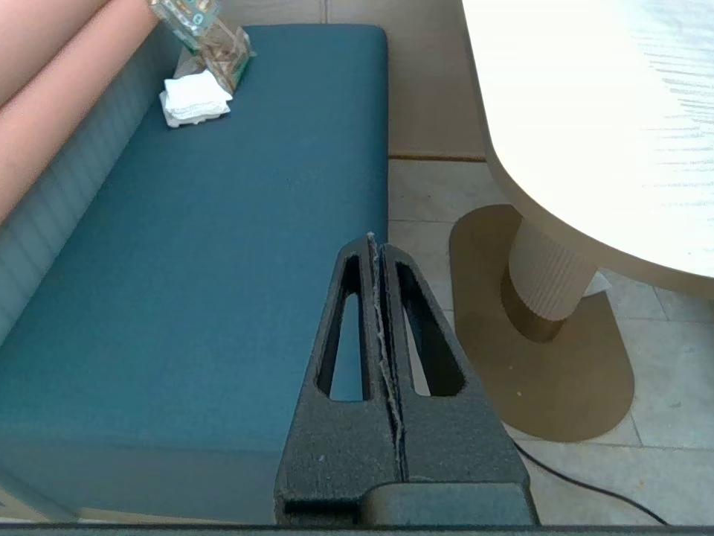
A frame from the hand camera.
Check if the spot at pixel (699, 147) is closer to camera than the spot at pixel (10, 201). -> yes
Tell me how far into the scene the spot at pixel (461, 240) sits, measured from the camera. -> ~55.0 in
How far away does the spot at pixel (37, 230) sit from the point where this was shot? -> ~28.3 in
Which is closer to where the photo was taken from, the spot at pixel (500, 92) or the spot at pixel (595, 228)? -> the spot at pixel (595, 228)
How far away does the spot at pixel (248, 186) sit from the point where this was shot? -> ~34.6 in
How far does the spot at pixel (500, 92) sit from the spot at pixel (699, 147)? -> ~7.1 in
